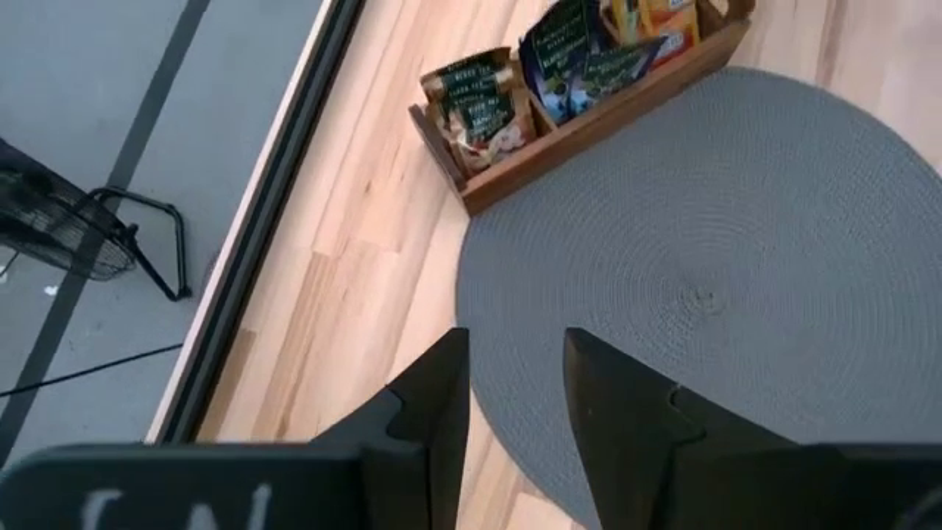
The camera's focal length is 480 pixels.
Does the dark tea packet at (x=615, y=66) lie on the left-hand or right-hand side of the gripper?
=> Right.
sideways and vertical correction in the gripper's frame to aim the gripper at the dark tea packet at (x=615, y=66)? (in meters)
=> 0.082m to the right, 0.074m up.
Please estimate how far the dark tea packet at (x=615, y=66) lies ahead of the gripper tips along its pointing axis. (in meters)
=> ~0.242m.
